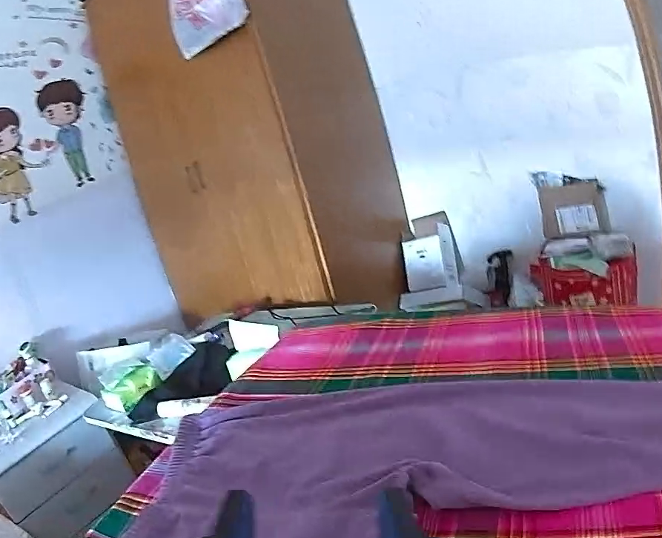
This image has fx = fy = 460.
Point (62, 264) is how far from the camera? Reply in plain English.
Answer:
It's 1.50 metres away.
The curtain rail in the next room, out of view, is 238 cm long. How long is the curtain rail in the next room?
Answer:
238 cm
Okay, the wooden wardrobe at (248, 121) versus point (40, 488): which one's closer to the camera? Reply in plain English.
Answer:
Point (40, 488) sits closer.
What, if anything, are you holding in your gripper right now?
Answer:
Nothing that can be seen.
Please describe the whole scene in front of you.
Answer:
You are facing a bed with a bright pink and green plaid cover, and a purple garment that looks like pants is laid across it. Behind it stands a tall wooden wardrobe, with boxes and bags piled against the white wall to the right. On the left are a cluttered bedside cabinet, a heap of mixed items and a wall decorated with a cartoon boy and girl.
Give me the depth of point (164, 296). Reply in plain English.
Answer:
I'd say 1.86 metres.
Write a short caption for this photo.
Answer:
Purple pants lie spread out on a plaid bed in a cluttered bedroom with a tall wardrobe.
